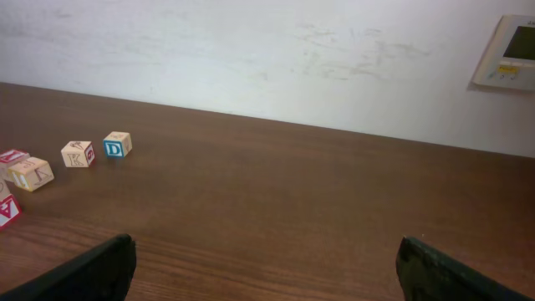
1. Along the tool's pointing axis, how far past the tip is the blue-marked cube at (118, 141)? Tell me briefly.
About 31.6 cm.
2. How far ahead of the fingertips, along the gripper's axis, is the light-wood block at (30, 172)? Tell me briefly.
Still 22.3 cm.
3. Relative to the gripper, is the blue-marked cube at (118, 141) on the left? Reply YES or NO.
YES
